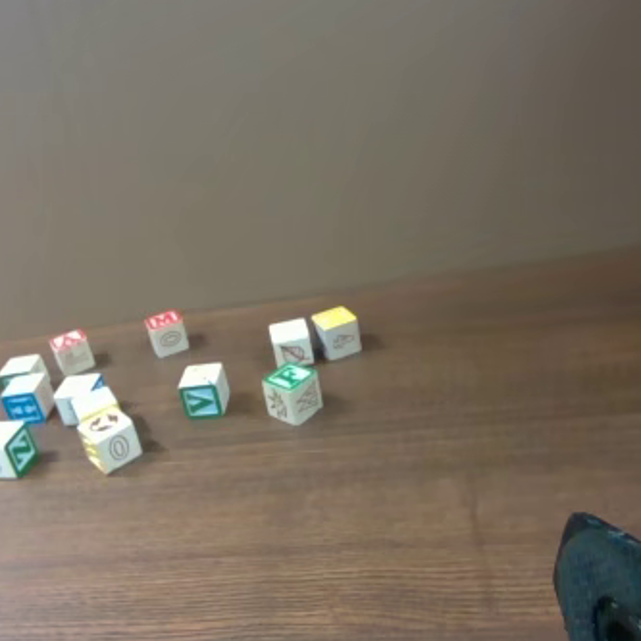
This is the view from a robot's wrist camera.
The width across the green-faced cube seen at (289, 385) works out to 3.9 cm.
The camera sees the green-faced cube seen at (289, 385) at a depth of 43.3 cm.
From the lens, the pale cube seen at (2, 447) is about 43.5 cm away.
